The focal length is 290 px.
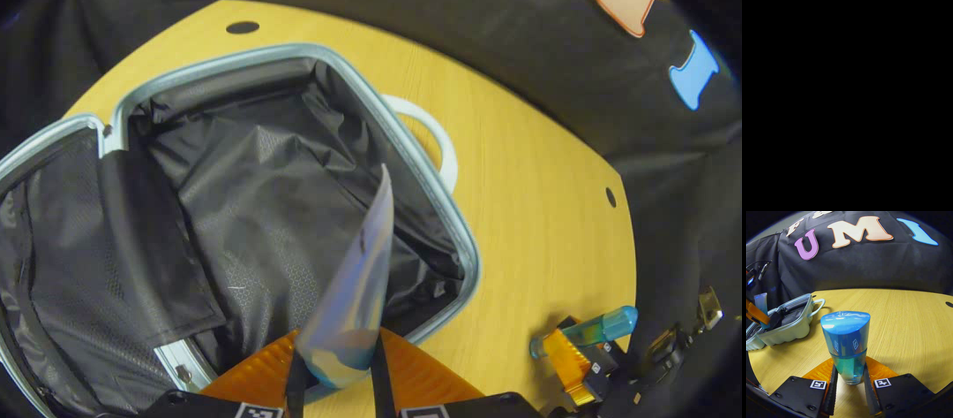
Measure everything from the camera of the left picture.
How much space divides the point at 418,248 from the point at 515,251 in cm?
15.9

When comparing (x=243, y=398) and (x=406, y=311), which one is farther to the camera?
(x=406, y=311)

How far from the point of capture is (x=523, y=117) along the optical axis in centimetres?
46.2

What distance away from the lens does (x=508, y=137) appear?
41.3 cm

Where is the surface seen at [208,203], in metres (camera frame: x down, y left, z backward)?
(-0.006, 0.135, -0.207)

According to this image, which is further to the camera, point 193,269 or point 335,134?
point 335,134

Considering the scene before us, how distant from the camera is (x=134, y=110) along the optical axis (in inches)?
6.40

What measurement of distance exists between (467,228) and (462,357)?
160 millimetres

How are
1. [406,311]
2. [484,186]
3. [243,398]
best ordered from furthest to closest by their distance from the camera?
[484,186] > [406,311] > [243,398]

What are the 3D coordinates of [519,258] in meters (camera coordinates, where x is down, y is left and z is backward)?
(0.068, -0.189, -0.318)

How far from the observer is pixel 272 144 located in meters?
0.247

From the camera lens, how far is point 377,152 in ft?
0.846

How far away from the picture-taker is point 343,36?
1.299 ft

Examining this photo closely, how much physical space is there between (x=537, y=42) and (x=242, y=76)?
48.1cm

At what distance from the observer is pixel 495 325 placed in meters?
0.270

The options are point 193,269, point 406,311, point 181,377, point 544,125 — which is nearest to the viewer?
point 181,377

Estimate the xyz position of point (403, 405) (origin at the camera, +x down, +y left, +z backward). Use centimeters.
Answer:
(6.9, -1.2, -6.8)

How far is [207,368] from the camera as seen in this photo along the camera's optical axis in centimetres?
11.3

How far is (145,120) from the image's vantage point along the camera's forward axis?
178 millimetres

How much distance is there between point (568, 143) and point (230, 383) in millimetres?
692

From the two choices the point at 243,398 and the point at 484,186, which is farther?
the point at 484,186

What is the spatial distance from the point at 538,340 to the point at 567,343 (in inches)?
2.44

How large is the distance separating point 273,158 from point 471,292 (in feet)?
0.695
